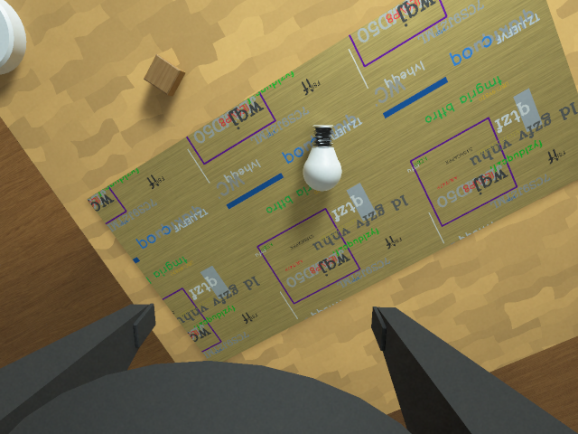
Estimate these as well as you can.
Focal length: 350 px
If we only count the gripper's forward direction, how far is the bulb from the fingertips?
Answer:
298 millimetres
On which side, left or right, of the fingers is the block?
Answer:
left
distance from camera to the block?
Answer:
405 millimetres
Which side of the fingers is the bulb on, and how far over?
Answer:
right 46 millimetres
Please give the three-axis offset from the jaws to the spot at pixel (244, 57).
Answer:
left 48 millimetres, up 154 millimetres and forward 340 millimetres
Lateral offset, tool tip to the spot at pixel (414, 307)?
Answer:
right 190 millimetres
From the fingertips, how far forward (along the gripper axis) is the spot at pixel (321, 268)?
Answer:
346 millimetres
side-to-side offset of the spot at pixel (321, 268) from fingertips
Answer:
right 53 millimetres
